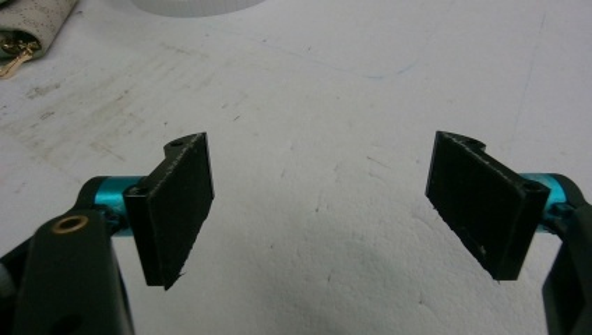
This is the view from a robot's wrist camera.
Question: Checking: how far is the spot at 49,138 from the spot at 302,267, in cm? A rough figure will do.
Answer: Estimated: 17 cm.

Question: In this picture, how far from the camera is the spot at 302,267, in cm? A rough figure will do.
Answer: 13 cm or so.

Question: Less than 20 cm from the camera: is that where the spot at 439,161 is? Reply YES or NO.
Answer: YES

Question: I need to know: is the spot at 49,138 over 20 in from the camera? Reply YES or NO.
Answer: NO

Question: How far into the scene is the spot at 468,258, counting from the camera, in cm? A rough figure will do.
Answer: The camera is 13 cm from the spot at 468,258.

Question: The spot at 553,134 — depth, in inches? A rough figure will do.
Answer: It's roughly 7 in from the lens.

